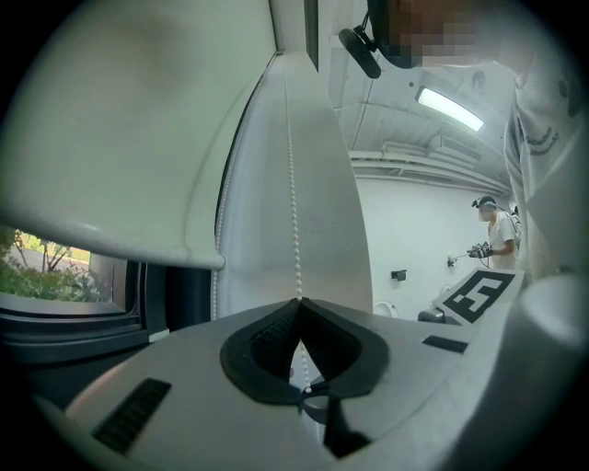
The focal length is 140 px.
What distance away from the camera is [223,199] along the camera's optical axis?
215mm

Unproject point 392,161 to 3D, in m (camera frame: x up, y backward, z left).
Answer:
(1.009, -1.553, -1.320)

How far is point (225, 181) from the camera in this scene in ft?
0.733

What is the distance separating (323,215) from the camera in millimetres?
192

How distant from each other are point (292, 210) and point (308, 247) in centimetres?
6.0

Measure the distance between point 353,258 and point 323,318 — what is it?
0.366ft

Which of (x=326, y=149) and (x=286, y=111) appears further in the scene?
(x=286, y=111)

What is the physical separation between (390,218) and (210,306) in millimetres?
2155

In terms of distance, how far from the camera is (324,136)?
0.231 metres

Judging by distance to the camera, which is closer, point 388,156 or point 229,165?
point 229,165

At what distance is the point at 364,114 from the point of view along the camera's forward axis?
4.051ft

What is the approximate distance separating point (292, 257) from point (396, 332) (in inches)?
5.60

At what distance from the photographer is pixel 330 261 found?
17.4 centimetres

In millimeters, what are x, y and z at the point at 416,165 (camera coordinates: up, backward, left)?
(1023, -1530, -1760)

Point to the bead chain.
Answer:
[292,184]

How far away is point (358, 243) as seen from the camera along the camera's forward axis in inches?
6.94

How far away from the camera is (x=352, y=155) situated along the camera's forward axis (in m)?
1.480

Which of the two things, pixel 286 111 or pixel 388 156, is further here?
pixel 388 156
